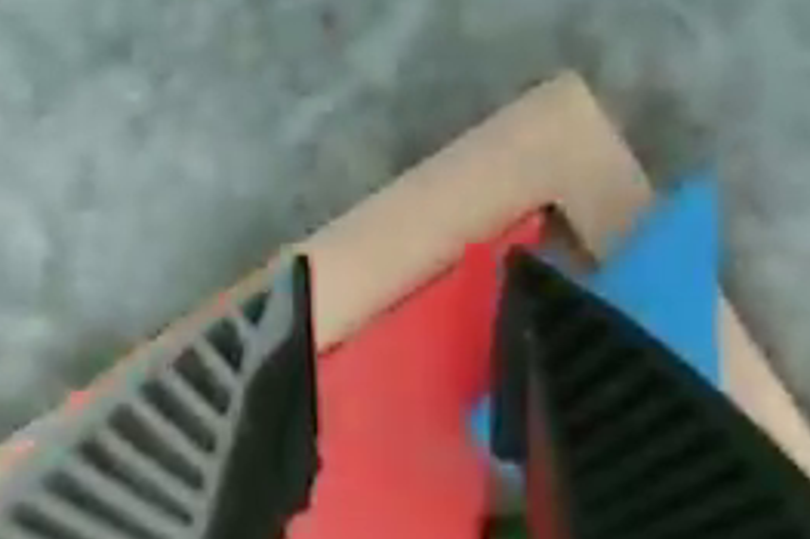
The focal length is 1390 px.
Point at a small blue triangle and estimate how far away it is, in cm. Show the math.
Position in the image: (660, 275)
Opposite edges: (592, 280), (716, 280)
Apparent size = 716 − 592 = 124 px
Physical size ≈ 1.2 cm
Depth = focal length × physical size / apparent size = 1390 × 1.2 / 124 = 13.5 cm
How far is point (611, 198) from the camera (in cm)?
14.3
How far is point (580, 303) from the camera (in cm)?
12.3
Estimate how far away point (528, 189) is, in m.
0.142
